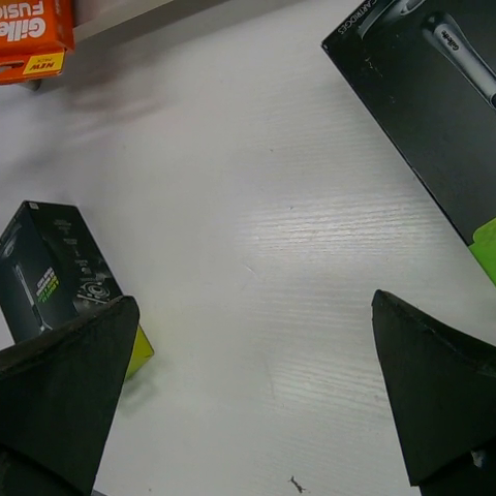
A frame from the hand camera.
**Which way should I slide the picture under the crop box to centre the black-and-lime-green box at pixel [477, 87], left or right?**
left

**To put the orange cardboard Gillette razor box at pixel [13, 41] dead centre, is aiming the camera a bit more to the right the correct fix?**
no

**If someone blew on the black-and-lime box at pixel [49, 271] from the side facing the middle of the photo, which way would it drift in the image, left or right?**
left

